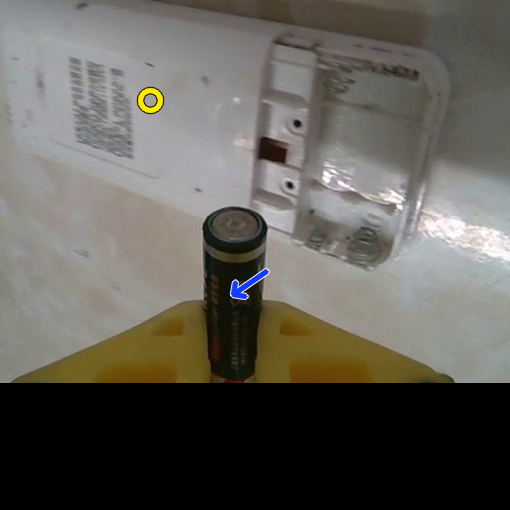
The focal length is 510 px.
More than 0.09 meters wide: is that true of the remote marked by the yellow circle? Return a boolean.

false

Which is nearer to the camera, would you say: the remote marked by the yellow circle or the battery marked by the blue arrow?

The battery is closer.

